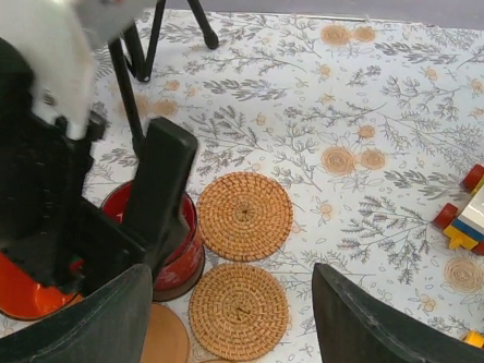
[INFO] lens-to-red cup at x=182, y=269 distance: 39.3 cm
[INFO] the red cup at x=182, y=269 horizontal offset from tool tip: Left: 4.7 cm
